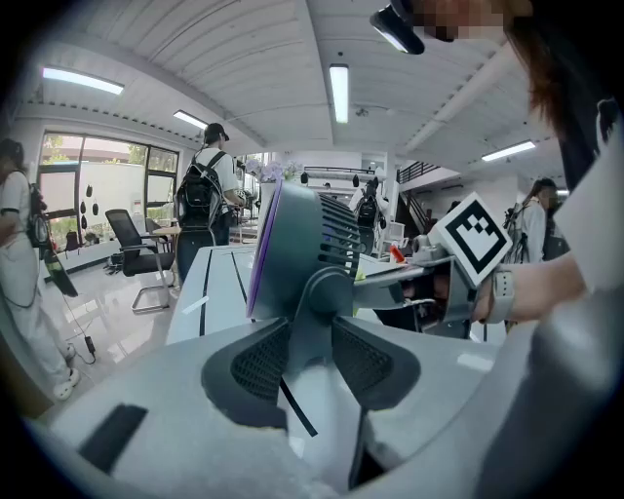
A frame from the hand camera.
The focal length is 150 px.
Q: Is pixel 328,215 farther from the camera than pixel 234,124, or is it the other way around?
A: pixel 234,124
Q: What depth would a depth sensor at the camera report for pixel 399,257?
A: 0.274 m
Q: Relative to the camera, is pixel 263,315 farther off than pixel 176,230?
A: no
